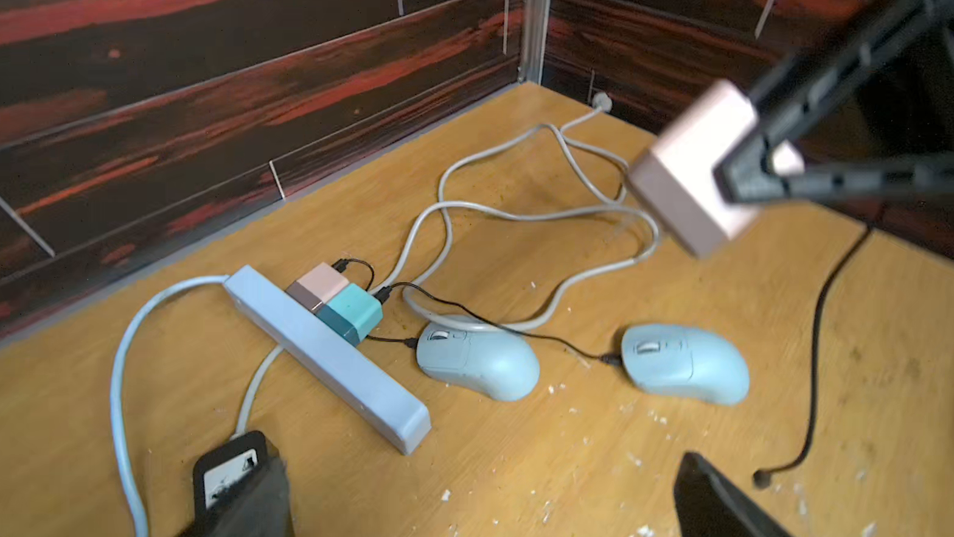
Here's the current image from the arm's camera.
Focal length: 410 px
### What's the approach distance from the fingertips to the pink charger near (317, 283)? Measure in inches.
About 10.1 inches.

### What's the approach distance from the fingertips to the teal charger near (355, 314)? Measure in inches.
About 9.0 inches.

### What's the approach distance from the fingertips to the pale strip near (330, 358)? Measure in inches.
About 7.4 inches.

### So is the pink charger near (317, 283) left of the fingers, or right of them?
Left.

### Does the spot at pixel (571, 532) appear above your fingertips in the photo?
No.

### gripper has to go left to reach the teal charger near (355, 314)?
Yes.

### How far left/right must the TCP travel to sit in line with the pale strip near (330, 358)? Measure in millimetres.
Left 112 millimetres.

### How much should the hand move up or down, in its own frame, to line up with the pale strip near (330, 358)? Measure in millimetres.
Down 136 millimetres.

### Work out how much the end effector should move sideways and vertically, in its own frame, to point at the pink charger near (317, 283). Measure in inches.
Left 5.6 inches, down 4.5 inches.

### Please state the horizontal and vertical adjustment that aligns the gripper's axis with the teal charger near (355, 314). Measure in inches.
Left 4.0 inches, down 4.9 inches.

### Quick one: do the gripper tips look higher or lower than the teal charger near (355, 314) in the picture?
Lower.

